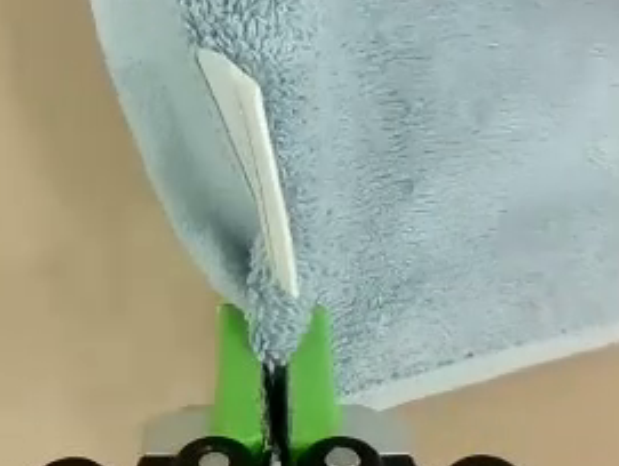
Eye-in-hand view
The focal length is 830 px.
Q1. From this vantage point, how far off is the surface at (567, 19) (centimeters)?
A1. I'd estimate 16.5 cm.

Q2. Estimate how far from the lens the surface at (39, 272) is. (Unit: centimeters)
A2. Approximately 20.3 cm.

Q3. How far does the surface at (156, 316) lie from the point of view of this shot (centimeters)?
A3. Somewhere near 20.8 cm.

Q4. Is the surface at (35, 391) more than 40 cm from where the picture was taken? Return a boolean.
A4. false

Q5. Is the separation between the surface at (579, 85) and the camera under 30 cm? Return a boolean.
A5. true

